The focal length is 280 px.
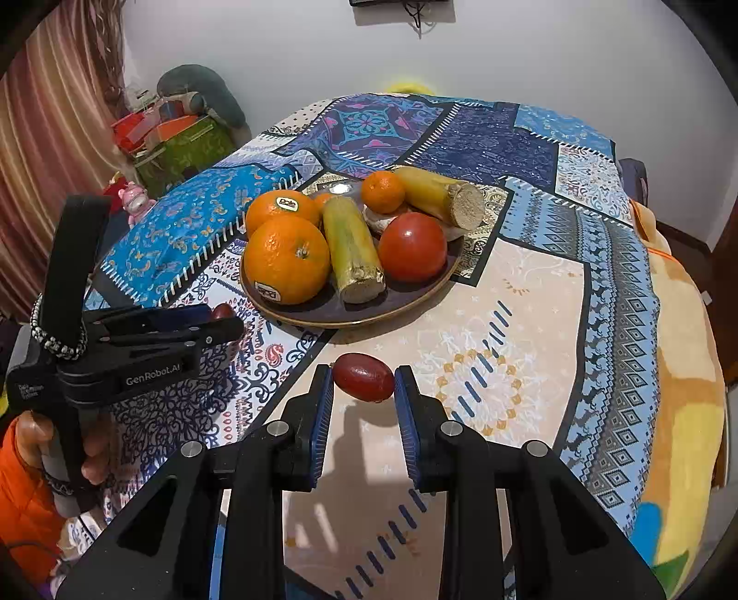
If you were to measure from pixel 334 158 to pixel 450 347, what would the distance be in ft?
1.058

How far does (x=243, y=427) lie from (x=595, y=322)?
0.262 metres

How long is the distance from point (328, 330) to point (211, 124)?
1.573 metres

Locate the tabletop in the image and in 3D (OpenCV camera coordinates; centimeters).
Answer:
(531, 296), at (13.0, -0.8, 18.9)

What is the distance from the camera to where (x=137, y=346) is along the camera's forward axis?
0.381 feet

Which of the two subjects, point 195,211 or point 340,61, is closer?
point 195,211

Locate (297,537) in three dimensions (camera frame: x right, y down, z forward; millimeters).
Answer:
(-33, 123, 112)

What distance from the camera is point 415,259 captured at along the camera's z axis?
17.9 cm

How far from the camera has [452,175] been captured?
32.9 cm

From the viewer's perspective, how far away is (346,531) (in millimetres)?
113

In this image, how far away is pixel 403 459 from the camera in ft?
0.446

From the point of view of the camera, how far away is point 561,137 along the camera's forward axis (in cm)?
32.1

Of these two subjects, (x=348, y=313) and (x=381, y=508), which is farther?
(x=348, y=313)

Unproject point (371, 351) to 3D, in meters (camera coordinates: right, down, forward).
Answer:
(0.007, 0.029, 0.183)

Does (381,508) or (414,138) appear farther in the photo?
(414,138)

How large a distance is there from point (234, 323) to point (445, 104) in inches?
21.25

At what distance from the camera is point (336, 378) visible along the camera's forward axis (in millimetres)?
123

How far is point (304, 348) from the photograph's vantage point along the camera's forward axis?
0.633 feet
